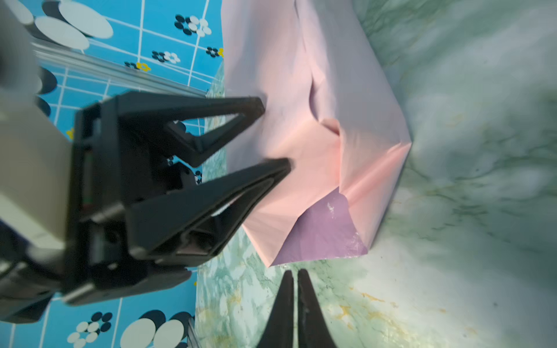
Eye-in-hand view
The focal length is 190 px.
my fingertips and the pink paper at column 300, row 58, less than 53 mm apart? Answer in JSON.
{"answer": false}

